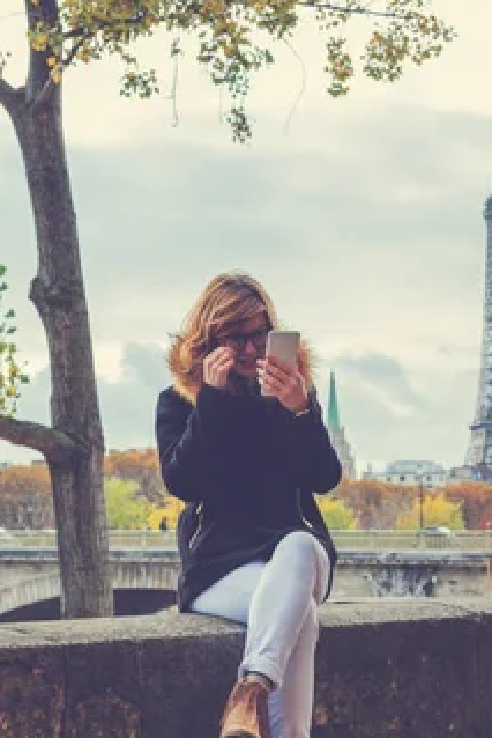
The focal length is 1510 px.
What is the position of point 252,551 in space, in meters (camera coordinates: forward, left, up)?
(3.65, -0.02, -0.44)

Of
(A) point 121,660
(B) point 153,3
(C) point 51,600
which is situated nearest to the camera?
(A) point 121,660

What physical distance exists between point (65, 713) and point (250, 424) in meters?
0.88

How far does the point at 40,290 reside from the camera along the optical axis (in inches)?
351

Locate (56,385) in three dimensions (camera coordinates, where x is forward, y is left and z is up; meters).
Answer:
(8.88, 1.12, -0.10)

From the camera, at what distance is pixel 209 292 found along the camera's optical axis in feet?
12.6

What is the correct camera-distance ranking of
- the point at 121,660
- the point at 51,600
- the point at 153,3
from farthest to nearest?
the point at 51,600 > the point at 153,3 > the point at 121,660

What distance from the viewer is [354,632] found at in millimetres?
3879

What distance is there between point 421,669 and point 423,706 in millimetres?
100

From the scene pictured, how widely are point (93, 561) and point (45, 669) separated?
562 cm

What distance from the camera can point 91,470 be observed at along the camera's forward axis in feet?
28.7

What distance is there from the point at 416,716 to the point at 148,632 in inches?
38.6

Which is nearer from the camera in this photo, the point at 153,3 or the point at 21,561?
the point at 153,3

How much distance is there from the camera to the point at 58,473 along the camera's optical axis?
877 cm

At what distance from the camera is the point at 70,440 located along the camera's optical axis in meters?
8.71

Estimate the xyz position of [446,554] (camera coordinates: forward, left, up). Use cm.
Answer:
(4788, -638, -587)

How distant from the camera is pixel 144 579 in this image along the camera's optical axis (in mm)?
52049

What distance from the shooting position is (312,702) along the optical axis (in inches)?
143

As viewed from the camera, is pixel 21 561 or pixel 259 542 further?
pixel 21 561

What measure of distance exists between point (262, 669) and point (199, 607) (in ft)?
1.57

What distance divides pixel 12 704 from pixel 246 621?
0.74 metres

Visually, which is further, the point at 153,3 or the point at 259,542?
the point at 153,3

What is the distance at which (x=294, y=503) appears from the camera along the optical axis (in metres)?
3.75
